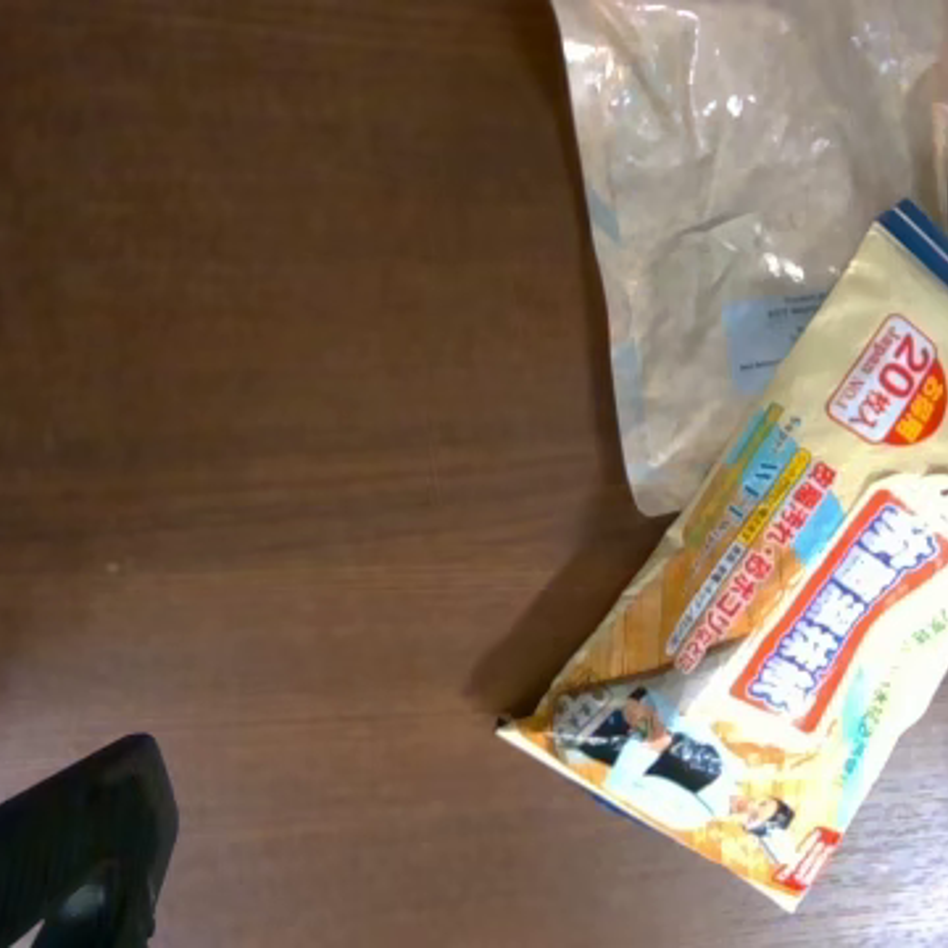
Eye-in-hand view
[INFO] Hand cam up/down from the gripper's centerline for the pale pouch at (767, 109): up
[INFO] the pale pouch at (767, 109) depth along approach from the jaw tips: 24cm
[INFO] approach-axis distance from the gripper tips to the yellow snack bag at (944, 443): 18cm
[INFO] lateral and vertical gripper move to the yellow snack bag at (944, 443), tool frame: right by 11cm, down by 4cm
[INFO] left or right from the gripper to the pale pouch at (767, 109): right
